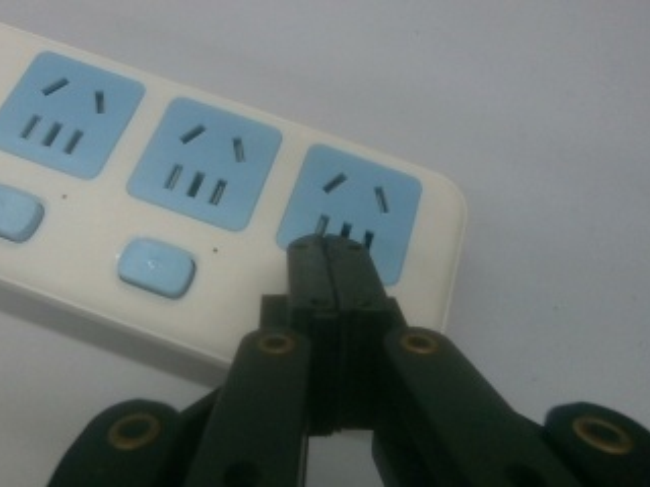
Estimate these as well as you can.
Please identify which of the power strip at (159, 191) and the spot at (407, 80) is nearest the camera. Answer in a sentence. Of the two, the power strip at (159, 191) and the spot at (407, 80), the one nearest the camera is the power strip at (159, 191).
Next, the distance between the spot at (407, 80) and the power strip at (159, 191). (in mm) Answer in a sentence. The actual distance between the spot at (407, 80) and the power strip at (159, 191) is close to 112 millimetres.
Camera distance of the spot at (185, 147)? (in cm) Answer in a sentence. Measured from the camera, the spot at (185, 147) is 11.8 centimetres away.
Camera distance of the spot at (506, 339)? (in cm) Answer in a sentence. Relative to the camera, the spot at (506, 339) sits at a depth of 14.8 centimetres.
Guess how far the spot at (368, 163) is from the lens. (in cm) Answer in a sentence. The range from the camera to the spot at (368, 163) is 12.7 centimetres.
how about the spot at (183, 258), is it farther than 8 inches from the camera No
